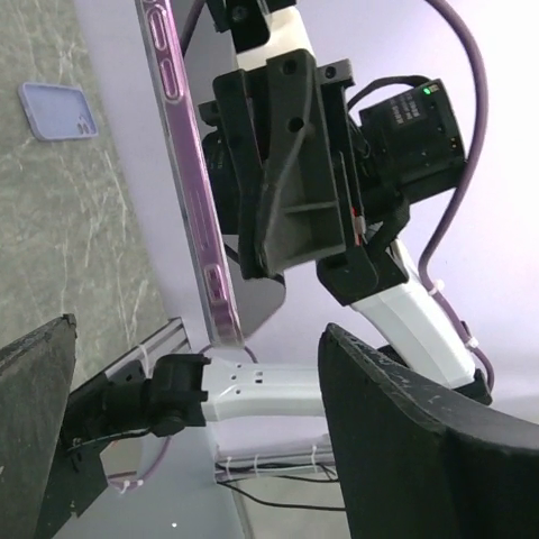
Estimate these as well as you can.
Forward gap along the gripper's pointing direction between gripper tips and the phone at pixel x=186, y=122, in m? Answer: 0.051 m
